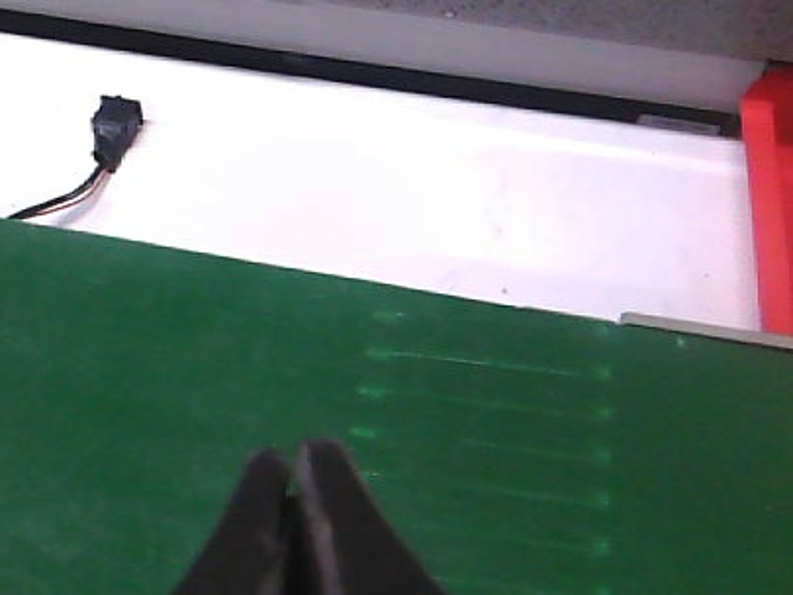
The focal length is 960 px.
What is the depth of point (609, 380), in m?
0.313
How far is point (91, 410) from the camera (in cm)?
31.1
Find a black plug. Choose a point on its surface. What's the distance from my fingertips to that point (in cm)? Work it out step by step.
Where the fingertips would meet: at (310, 523), depth ~ 11.7 cm
Black plug: at (120, 116), depth ~ 47.3 cm
Forward = object depth - fingertip depth = 47.3 - 11.7 = 35.6 cm
Right of the fingertips ~ -8.4 cm
Down from the fingertips ~ -10.2 cm
Straight-line distance = sqrt(forward**2 + right**2 + down**2) = sqrt(35.6**2 + (-8.4)**2 + (-10.2)**2) = 38.0 cm
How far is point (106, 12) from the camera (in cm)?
51.7
